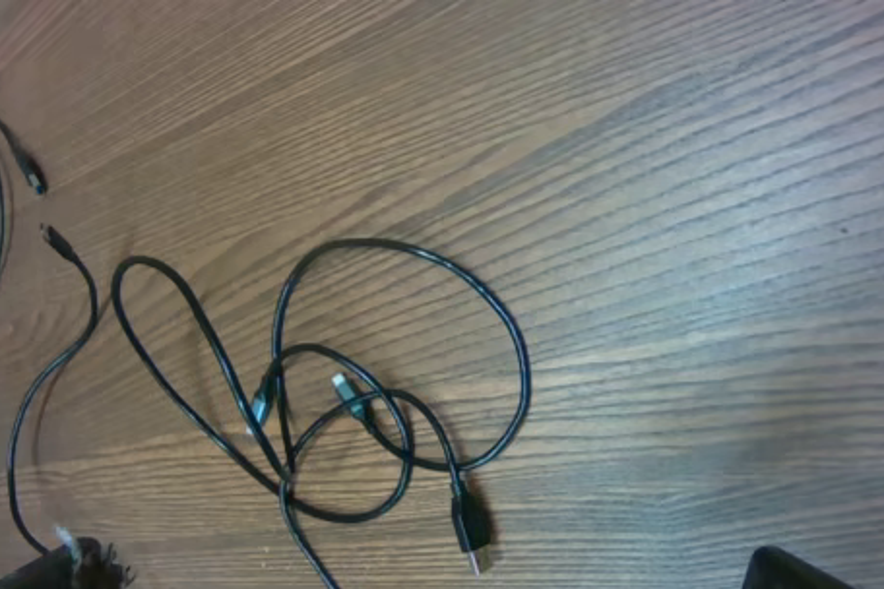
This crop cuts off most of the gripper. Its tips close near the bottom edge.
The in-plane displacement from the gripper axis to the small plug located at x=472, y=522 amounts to 1.7 cm to the right and 15.8 cm down.
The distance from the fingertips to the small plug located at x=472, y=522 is 25.6 cm.
